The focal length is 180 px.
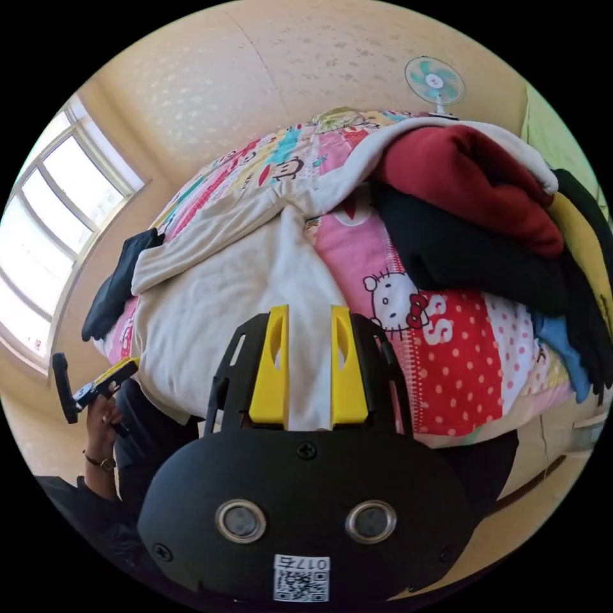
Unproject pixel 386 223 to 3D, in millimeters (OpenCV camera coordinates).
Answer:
(112, -121, 216)

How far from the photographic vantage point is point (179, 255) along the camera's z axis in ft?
1.10

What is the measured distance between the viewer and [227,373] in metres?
0.07

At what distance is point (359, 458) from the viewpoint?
41 millimetres

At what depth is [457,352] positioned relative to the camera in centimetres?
13.5

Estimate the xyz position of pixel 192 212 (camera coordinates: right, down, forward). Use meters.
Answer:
(-0.459, -0.401, 0.572)

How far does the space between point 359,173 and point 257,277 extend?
0.21 meters

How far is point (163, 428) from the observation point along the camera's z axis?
26.5 centimetres

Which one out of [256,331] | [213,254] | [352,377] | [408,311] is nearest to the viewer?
[352,377]

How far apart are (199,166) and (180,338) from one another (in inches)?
73.00

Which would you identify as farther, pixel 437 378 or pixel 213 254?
pixel 213 254

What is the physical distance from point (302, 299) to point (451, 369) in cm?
18.0

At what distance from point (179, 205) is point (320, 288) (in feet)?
3.51

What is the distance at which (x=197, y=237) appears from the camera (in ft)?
1.12

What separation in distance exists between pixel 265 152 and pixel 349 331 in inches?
40.68

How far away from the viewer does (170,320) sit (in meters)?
0.27

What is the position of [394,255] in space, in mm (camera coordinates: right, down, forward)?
(117, -73, 211)

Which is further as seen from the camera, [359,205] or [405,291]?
[359,205]

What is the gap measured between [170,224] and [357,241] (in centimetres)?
88.3

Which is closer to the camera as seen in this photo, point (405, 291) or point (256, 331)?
point (256, 331)

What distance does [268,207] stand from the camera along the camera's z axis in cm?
31.3

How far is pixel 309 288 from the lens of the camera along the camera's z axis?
0.725 feet

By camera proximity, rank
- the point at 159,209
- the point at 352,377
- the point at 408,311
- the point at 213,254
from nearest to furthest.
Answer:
the point at 352,377
the point at 408,311
the point at 213,254
the point at 159,209
